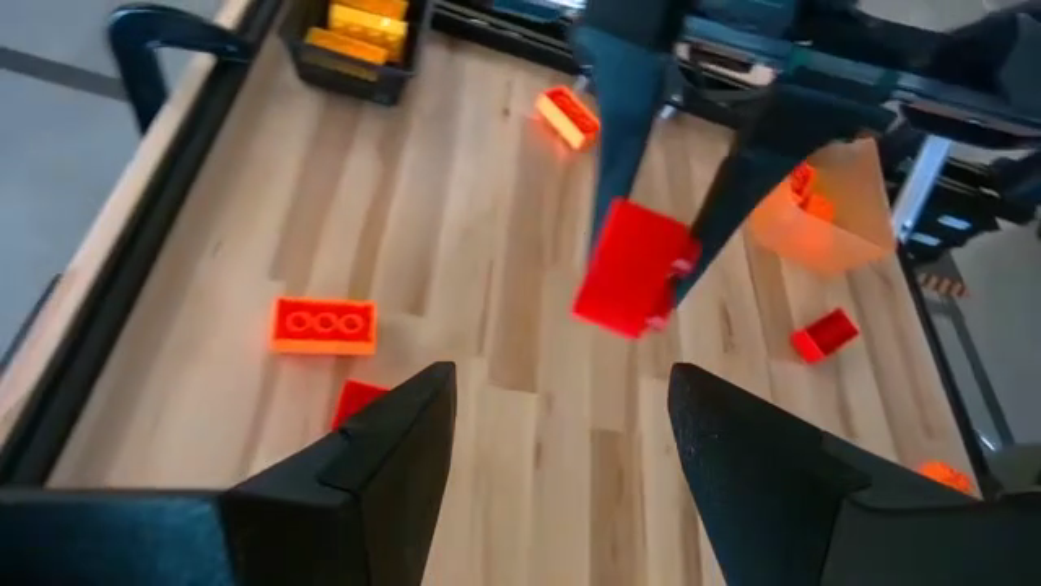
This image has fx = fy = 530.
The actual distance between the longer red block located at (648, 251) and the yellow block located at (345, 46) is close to 17.0 inches.
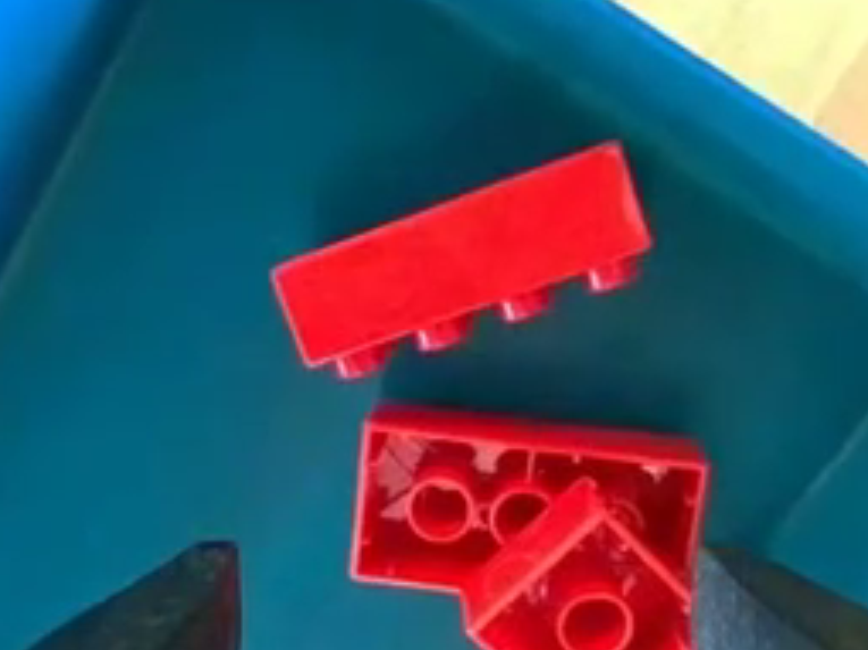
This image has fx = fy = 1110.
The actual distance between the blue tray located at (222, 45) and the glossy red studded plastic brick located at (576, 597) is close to 5.1 inches.
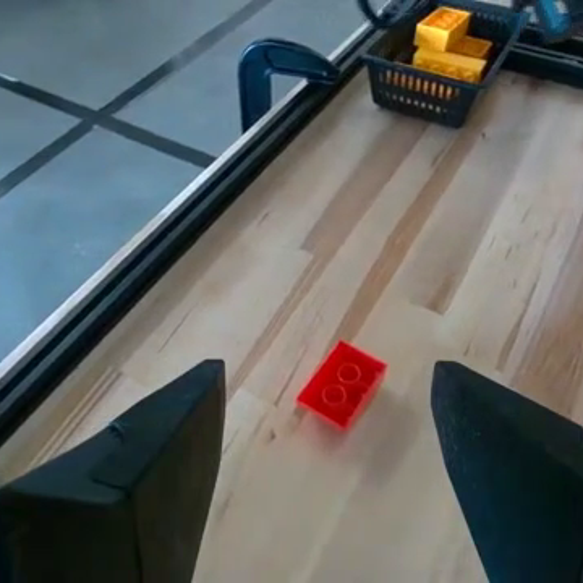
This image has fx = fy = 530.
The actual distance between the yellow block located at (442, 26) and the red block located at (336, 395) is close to 15.4 inches.
